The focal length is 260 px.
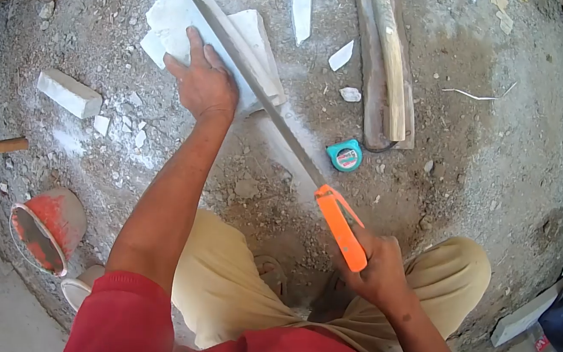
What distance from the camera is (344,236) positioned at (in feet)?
1.02

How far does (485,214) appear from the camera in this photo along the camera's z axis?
56.9cm

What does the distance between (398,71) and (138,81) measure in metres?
0.58

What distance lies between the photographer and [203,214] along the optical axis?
0.38 metres

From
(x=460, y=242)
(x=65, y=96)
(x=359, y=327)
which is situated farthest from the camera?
(x=65, y=96)

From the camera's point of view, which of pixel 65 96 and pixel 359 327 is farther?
pixel 65 96

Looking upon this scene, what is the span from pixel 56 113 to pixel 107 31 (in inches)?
12.78

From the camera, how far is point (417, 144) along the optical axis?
1.742 feet

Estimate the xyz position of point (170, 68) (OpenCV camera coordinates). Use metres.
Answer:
(-0.177, -0.177, 0.374)

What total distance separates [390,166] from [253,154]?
1.021 feet

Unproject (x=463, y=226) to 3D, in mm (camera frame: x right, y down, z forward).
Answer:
(507, 134, 593)

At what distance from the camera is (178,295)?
373mm

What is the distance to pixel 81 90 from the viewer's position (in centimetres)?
49.8

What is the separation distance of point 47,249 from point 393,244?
3.366 feet

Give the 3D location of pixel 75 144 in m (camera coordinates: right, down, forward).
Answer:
(-0.616, -0.105, 0.609)

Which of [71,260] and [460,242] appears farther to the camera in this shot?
[71,260]

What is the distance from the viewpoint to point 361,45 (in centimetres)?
47.4

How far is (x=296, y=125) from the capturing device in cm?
55.4

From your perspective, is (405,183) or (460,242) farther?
(405,183)

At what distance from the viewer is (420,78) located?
0.48 metres

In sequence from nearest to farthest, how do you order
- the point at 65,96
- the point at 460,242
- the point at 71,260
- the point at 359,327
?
the point at 460,242 < the point at 359,327 < the point at 65,96 < the point at 71,260

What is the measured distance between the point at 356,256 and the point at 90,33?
77.8cm

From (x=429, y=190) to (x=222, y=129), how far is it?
0.49m
